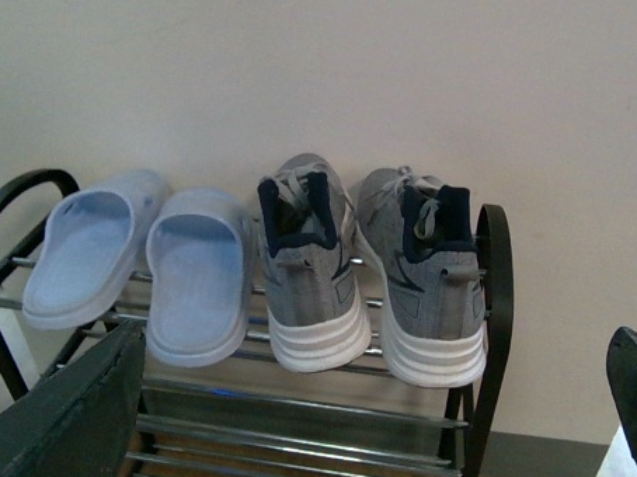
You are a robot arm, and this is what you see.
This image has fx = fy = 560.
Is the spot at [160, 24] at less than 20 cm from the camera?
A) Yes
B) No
B) No
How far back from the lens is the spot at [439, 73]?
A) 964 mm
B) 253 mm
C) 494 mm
C) 494 mm
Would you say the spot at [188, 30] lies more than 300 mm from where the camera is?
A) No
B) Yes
B) Yes
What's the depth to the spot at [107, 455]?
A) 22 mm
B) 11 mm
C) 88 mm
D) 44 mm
C) 88 mm
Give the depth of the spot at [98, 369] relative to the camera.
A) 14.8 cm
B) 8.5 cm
B) 8.5 cm
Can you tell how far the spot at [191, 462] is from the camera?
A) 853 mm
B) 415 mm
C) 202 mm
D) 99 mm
A) 853 mm
